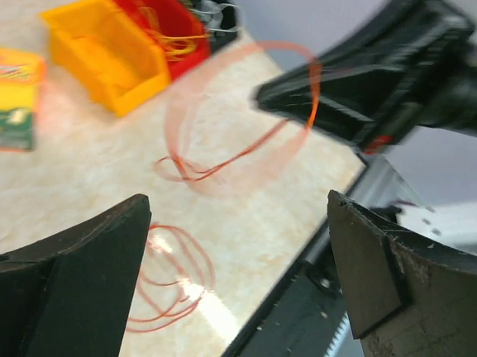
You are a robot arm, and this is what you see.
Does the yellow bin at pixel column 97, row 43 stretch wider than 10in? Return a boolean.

false

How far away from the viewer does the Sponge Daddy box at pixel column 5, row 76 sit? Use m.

about 0.416m

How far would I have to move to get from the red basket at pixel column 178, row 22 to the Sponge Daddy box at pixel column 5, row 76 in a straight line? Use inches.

about 12.7in

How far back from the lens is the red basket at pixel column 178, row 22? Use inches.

about 24.6in

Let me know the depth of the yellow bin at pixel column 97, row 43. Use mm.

about 579mm

